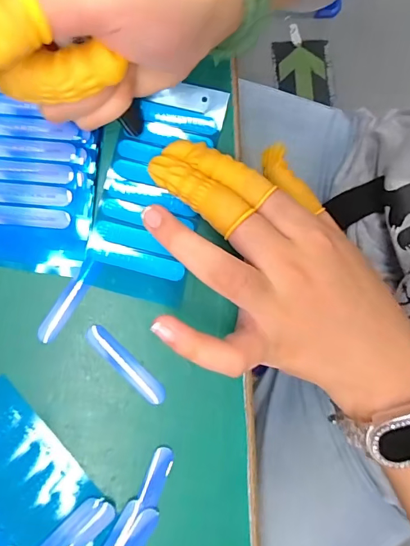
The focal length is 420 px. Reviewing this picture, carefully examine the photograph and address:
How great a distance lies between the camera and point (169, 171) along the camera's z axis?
8.17 inches

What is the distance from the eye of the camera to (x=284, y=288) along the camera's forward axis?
202 millimetres

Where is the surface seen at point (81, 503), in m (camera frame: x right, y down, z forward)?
(-0.062, 0.109, 0.225)

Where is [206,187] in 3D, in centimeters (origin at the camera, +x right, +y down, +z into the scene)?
(0.0, -4.3, 20.2)

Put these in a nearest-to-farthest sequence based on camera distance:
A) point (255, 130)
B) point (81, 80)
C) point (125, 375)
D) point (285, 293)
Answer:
point (81, 80), point (285, 293), point (125, 375), point (255, 130)

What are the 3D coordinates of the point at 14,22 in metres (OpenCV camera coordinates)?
(-0.059, -0.078, 0.111)

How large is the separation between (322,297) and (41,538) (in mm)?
178

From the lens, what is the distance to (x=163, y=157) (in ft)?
0.70

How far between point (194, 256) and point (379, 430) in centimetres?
11.6

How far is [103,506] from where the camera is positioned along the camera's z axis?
0.739 feet

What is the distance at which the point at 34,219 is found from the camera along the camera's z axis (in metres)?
0.21

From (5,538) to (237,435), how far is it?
0.401ft

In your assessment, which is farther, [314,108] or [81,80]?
[314,108]

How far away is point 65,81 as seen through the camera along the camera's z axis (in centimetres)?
14.0

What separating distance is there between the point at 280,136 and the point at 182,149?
0.23 meters

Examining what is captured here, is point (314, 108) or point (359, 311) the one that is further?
point (314, 108)

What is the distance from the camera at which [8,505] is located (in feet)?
0.72

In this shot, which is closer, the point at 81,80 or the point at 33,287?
the point at 81,80

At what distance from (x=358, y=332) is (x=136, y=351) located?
0.11 metres

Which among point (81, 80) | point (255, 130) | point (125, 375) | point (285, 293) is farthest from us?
point (255, 130)

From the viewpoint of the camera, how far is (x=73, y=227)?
0.687 ft

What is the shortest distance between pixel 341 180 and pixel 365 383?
0.23 meters

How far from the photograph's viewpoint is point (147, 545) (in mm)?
229
